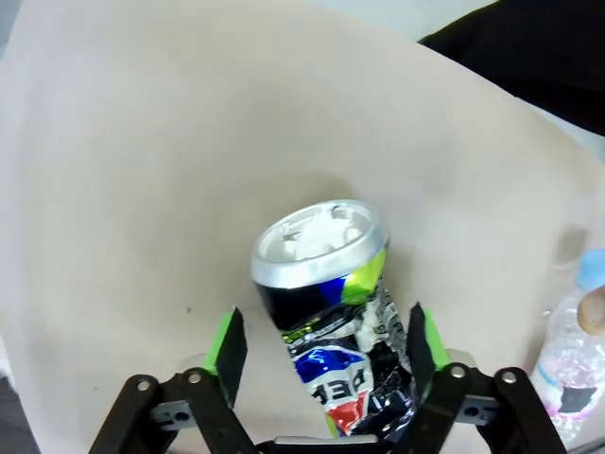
Estimate how far from the lens the point at (462, 438) is.
A. 45.3 centimeters B. 21.0 centimeters C. 9.7 centimeters D. 4.5 centimeters
B
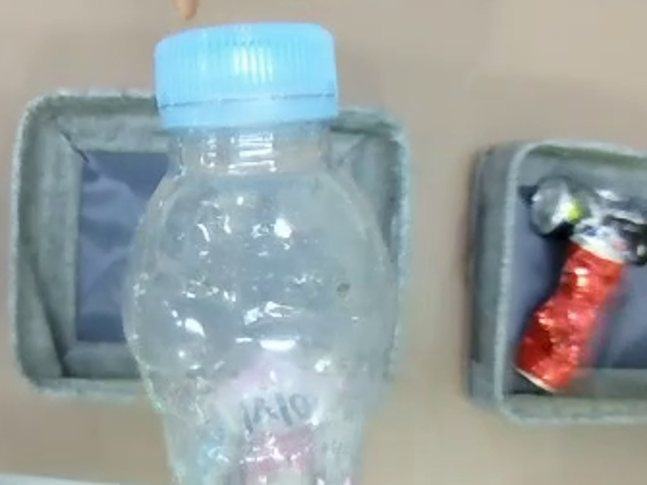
Estimate how far from the lens the point at (105, 404) is.
A. 78.1 centimeters B. 55.4 centimeters
B
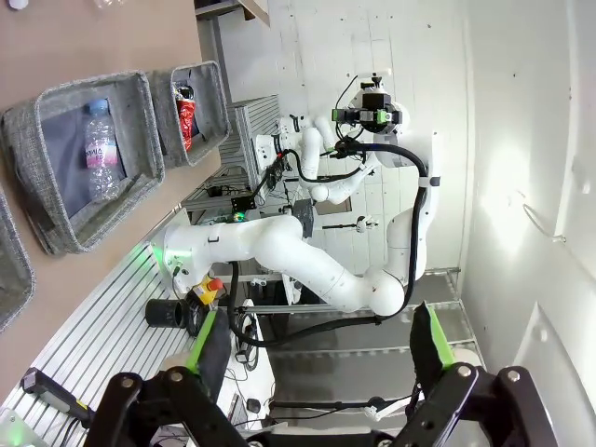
Estimate how far from the lens the point at (198, 262) is.
A. 25.4 centimeters B. 39.4 centimeters C. 61.0 centimeters D. 94.5 centimeters
D
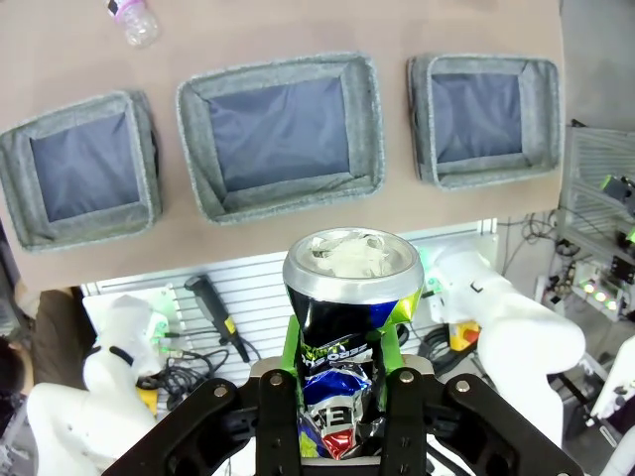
Estimate how far from the lens the point at (583, 201) is.
A. 102.4 centimeters B. 152.8 centimeters
B
